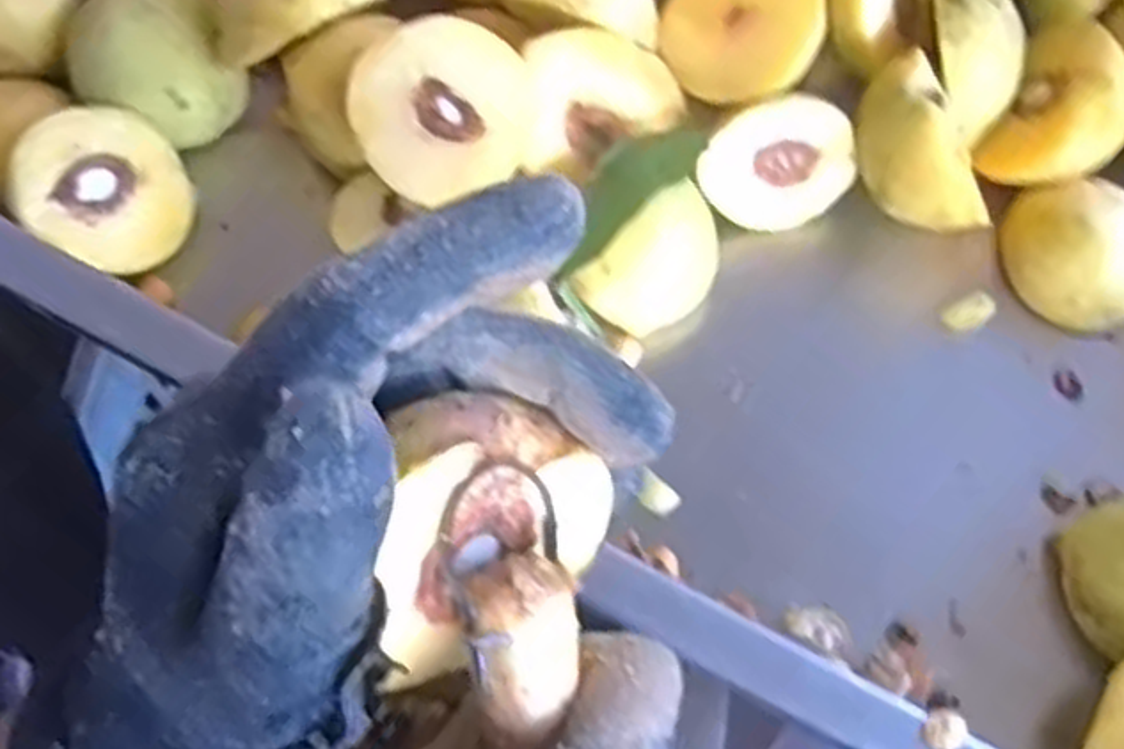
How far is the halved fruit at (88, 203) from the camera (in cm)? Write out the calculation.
Edges: (4, 194), (196, 194)
True size ≈ 7.6 cm
Size in pixels = 196 - 4 = 192 px
Focal length ≈ 1180 px
Depth = focal length · true size / size in pixels = 1180 · 7.6 / 192 = 46.7 cm
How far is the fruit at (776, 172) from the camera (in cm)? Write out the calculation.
Edges: (695, 172), (857, 171)
True size ≈ 6.6 cm
Size in pixels = √((857 - 695)² + (172 - 171)²) = 162 px
Depth = focal length · true size / size in pixels = 1180 · 6.6 / 162 = 48.1 cm
